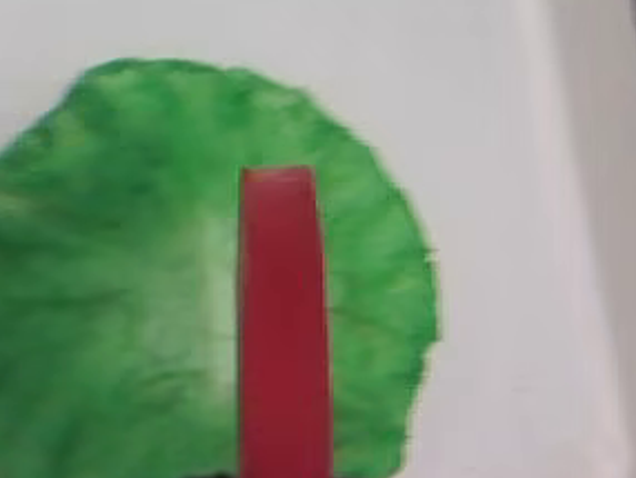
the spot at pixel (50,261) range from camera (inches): 9
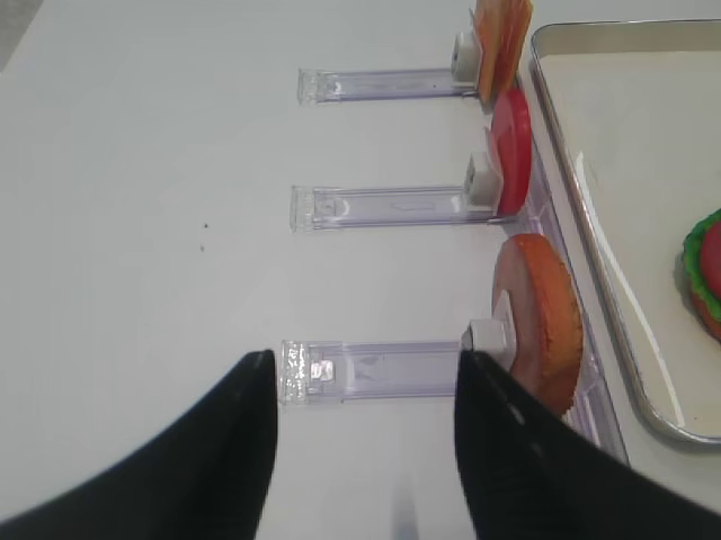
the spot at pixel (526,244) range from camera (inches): 11
